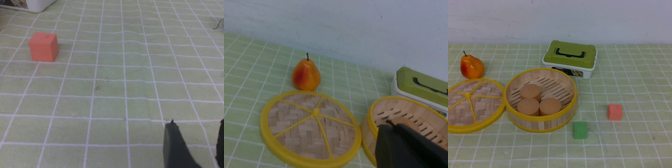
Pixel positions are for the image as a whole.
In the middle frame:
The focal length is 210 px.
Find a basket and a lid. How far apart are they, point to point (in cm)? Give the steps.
Basket: at (400, 108), depth ≈ 52.5 cm
Lid: at (308, 126), depth ≈ 44.4 cm
Difference across the image ≈ 22.7 cm
Depth difference = 52.5 - 44.4 = 8.1 cm
Straight-line distance = sqrt(difference across the image^2 + depth difference^2) = sqrt(22.7^2 + 8.1^2) = 24.1 cm
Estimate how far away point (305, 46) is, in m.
0.775
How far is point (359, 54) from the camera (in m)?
0.778
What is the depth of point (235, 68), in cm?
59.2
